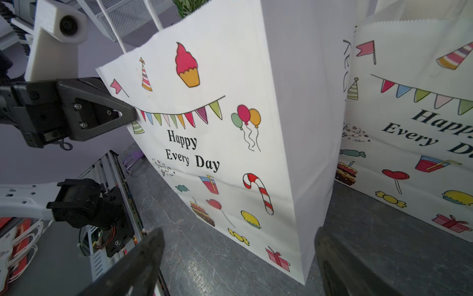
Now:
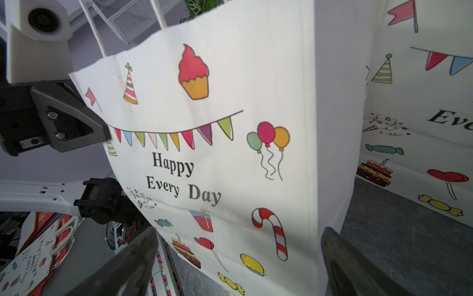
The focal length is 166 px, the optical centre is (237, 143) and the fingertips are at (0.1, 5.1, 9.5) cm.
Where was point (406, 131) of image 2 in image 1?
[367, 138]
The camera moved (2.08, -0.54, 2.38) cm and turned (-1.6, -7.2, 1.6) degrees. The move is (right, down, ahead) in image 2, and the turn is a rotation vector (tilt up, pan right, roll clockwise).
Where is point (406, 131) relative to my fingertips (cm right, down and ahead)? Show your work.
Match in image 1: (367, 138)
Lens distortion: small
With the camera's turn undone = (367, 138) rotated by (1.6, 7.2, -1.6) degrees = (405, 128)
Parallax in y = 128 - 131 = -3 px, too small to triangulate
Estimated depth ≈ 18.2 cm
Right of the camera = (x - centre x) * depth / focal length = (406 - 237) * 18.2 / 166 = 18.5 cm
Down from the camera = (y - centre y) * depth / focal length = (131 - 143) * 18.2 / 166 = -1.3 cm
Offset = (right, down, depth) - fingertips = (18.5, -1.3, 18.2) - (0.1, 5.1, 9.5) = (18.4, -6.4, 8.7) cm
Would the fingertips close on that exact spot? no
